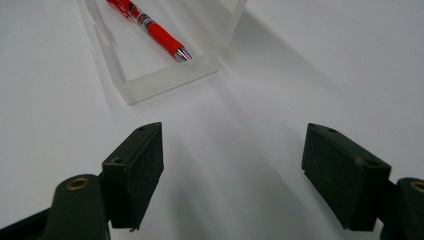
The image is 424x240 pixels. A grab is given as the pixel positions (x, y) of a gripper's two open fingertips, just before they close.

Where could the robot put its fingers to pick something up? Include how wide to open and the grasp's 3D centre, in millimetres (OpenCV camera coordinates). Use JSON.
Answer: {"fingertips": [[152, 66], [172, 108]], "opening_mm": 43, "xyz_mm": [-34, -23, 148]}

